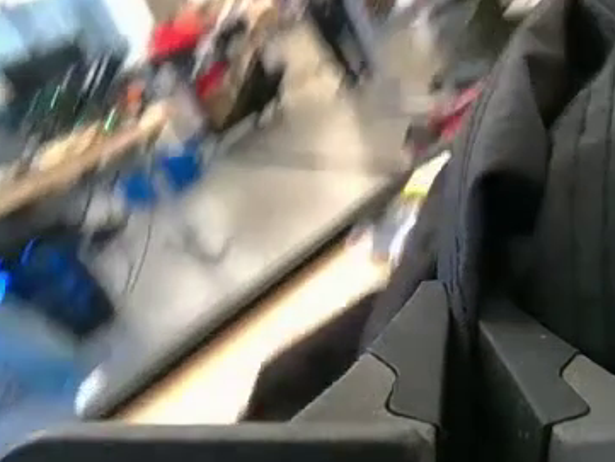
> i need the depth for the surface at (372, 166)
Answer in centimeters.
approximately 317.0cm
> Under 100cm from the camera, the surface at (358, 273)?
yes
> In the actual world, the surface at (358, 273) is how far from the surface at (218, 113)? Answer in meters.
approximately 3.745m
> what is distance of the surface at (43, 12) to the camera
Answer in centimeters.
approximately 350.9cm
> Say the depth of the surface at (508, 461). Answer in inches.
approximately 2.8in
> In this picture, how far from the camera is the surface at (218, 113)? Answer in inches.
approximately 162.6in
